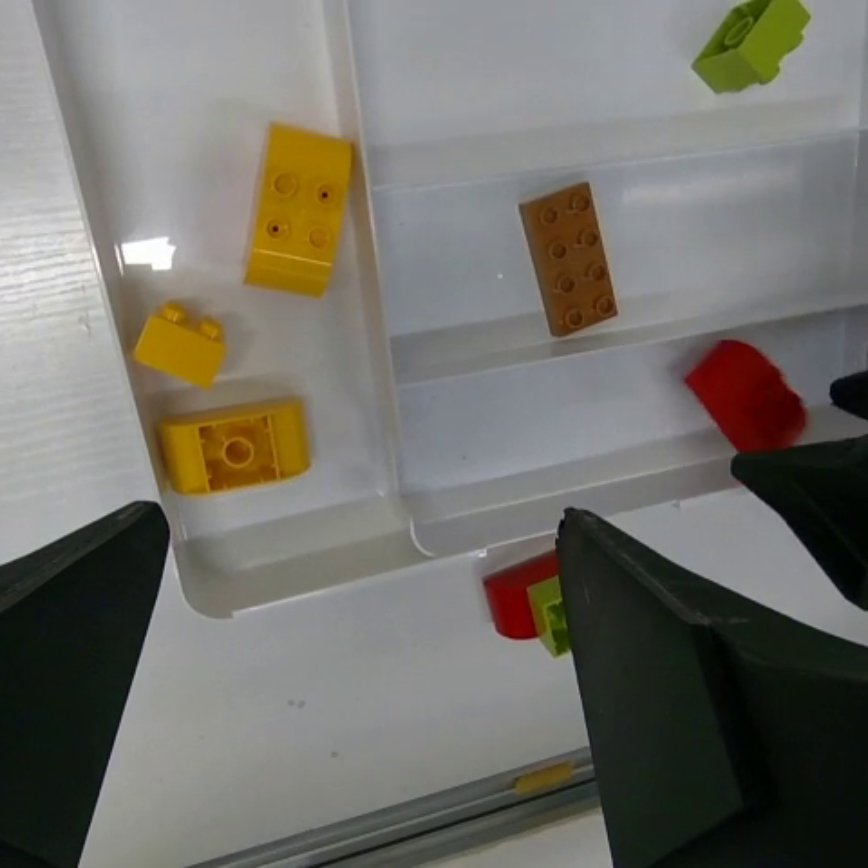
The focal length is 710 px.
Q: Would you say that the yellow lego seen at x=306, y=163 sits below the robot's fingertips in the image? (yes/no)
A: no
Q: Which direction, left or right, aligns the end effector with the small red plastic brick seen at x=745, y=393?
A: right
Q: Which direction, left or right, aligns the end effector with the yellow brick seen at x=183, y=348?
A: left
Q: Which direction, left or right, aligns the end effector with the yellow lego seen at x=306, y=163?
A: left
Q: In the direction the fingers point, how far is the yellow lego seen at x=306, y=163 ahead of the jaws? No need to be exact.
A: 17 centimetres
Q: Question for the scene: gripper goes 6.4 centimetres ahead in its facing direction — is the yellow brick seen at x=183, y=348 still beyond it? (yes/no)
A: yes
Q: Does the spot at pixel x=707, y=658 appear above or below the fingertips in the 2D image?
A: below
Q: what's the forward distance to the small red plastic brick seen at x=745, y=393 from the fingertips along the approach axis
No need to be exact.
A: 15 centimetres
